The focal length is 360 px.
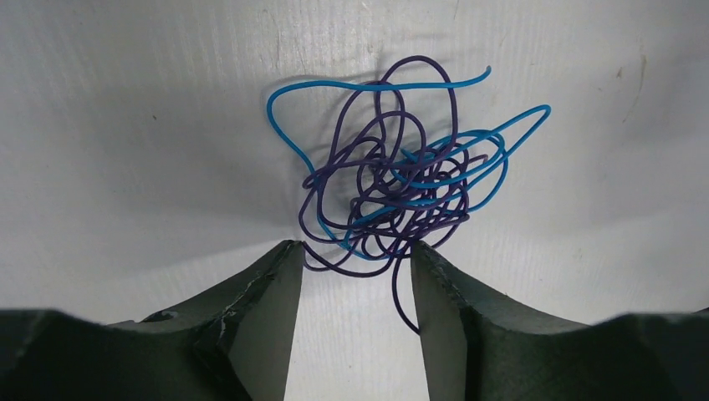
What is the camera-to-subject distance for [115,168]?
0.434 ft

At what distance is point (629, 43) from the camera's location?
0.18 meters

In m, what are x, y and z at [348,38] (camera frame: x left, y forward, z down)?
(0.003, 0.139, -0.063)

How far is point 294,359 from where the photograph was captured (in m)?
0.20

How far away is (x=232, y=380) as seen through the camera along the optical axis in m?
0.07

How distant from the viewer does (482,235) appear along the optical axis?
20.6cm

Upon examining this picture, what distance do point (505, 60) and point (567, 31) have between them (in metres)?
0.04

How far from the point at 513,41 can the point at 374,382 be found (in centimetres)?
20.8

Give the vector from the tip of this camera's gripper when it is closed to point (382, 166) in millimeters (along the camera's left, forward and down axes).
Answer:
(-13, 9, -34)

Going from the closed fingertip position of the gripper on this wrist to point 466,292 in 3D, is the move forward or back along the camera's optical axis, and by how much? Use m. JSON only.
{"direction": "back", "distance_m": 0.060}

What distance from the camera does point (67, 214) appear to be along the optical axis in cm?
13.3

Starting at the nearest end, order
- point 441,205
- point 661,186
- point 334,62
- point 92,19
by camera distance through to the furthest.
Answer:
1. point 92,19
2. point 334,62
3. point 441,205
4. point 661,186

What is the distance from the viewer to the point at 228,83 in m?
0.13

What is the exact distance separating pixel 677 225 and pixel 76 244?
1.226ft

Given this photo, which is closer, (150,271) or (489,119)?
(150,271)

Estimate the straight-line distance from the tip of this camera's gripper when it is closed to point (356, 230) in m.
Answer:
0.02

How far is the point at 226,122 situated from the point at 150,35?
0.04 m

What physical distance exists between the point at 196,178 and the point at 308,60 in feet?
0.21

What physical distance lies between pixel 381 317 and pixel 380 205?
0.07 metres

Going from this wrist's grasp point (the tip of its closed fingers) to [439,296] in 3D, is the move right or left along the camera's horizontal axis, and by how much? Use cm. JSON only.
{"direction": "right", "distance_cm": 2.3}

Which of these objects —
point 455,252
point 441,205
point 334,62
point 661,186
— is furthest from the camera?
point 661,186

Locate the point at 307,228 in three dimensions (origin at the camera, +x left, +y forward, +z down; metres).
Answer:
(0.023, 0.169, 0.012)

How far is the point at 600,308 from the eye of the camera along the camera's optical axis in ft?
0.93

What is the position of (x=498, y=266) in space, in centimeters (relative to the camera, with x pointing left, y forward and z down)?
(-8.7, 22.2, 3.9)

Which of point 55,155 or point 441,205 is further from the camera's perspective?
point 441,205

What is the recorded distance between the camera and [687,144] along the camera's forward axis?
0.23 m

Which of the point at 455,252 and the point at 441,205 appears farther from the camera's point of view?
the point at 455,252
